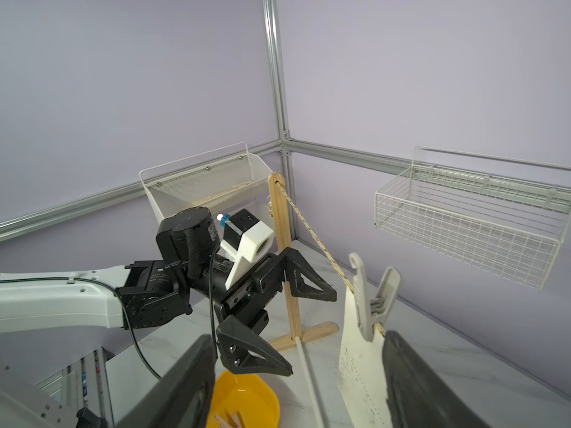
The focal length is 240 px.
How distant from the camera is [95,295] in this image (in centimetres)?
31.4

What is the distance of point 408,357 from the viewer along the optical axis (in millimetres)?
76

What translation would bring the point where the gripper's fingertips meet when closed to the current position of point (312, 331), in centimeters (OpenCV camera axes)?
(7.0, 24.9, 56.3)

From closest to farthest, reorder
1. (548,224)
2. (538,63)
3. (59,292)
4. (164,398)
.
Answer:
(164,398) → (59,292) → (538,63) → (548,224)

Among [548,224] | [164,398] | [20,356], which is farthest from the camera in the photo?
[20,356]

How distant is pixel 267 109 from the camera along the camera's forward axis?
824 mm

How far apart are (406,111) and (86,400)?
0.982 m

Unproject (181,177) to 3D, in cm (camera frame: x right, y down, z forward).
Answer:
(-29.1, -9.8, 69.0)

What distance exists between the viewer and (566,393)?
0.482 metres

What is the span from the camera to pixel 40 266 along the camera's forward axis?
577mm

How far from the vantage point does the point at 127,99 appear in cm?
58.5

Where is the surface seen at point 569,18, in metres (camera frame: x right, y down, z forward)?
(0.393, -0.253, 0.309)

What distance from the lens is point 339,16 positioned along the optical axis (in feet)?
1.861

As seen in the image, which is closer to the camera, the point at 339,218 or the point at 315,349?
the point at 315,349

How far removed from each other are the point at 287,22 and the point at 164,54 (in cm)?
35.5

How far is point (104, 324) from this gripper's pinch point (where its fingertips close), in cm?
34.4

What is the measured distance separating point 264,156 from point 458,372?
78.3 cm

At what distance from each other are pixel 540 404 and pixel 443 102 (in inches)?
23.49

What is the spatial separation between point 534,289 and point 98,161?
3.230 feet

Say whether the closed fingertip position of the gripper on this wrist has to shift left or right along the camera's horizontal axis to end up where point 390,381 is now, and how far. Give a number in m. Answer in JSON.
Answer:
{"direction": "right", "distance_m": 0.034}

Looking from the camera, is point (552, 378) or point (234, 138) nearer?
point (552, 378)

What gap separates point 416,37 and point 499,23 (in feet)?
0.437

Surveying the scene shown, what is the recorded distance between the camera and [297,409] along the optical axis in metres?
0.522

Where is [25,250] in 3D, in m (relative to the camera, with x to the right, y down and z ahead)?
(-0.567, 0.075, 0.552)

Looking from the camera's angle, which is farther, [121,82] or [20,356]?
[20,356]

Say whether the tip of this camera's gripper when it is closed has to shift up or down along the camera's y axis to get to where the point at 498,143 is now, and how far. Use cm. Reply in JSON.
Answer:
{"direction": "up", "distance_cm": 16.9}

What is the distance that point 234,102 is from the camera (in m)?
0.746
